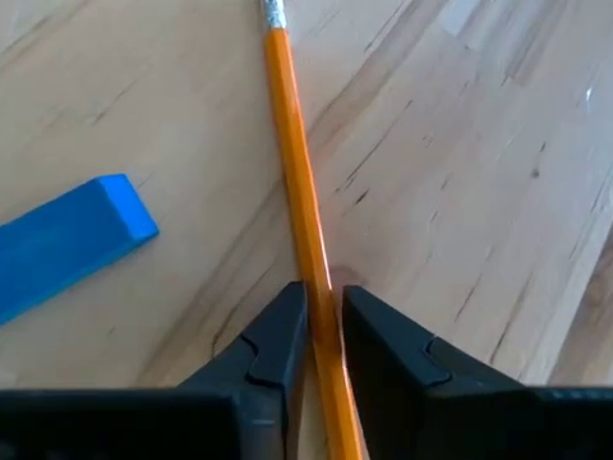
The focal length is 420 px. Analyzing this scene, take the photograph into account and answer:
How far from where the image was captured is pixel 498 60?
13.0 centimetres

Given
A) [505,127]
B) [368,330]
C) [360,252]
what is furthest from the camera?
[505,127]

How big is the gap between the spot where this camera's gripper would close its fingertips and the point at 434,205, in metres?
0.04

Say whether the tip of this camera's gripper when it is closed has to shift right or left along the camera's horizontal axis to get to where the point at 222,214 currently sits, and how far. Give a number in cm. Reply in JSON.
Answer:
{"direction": "left", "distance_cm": 2.6}

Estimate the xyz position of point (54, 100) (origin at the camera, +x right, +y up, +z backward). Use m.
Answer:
(-0.062, 0.032, -0.098)

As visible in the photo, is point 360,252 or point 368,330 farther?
point 360,252

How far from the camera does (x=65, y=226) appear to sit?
0.09 metres

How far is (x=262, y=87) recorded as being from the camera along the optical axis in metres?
0.11

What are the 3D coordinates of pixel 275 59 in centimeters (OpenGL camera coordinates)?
(-0.8, 4.6, -11.1)

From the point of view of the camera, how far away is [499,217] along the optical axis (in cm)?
11.6

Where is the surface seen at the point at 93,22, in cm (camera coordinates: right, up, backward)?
(-5.6, 5.4, -10.5)

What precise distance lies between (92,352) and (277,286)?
0.04 meters

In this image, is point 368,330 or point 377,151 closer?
point 368,330

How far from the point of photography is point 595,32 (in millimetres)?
141

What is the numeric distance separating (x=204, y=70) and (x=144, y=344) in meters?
0.07

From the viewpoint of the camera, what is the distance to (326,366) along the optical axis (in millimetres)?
96

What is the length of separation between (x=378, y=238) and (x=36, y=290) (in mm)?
78

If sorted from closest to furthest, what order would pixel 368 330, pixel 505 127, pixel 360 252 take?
pixel 368 330
pixel 360 252
pixel 505 127

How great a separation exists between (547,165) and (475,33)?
4.6 centimetres

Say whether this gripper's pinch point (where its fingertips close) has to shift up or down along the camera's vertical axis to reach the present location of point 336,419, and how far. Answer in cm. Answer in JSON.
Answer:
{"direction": "down", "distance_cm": 2.5}

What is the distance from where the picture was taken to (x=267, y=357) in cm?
6.7

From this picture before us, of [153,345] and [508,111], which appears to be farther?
[508,111]

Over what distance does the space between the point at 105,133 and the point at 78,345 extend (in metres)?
0.05

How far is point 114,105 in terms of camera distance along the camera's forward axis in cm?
10.1

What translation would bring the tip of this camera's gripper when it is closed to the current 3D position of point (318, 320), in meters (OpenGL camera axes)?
(-0.003, -0.003, 0.012)

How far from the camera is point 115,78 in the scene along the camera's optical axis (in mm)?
103

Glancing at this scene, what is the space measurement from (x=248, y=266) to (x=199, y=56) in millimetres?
58
